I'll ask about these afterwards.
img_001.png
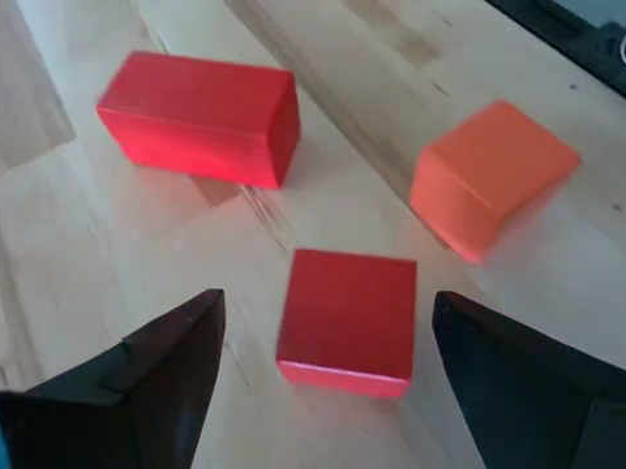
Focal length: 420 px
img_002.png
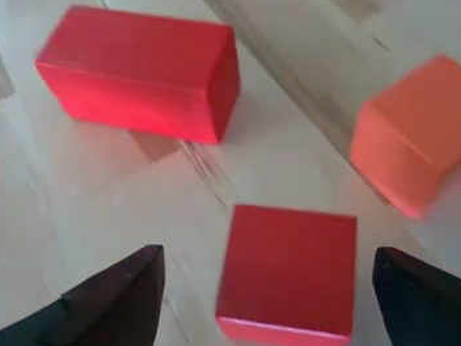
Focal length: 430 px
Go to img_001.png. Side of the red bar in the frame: left.
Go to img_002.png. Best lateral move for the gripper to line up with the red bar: left.
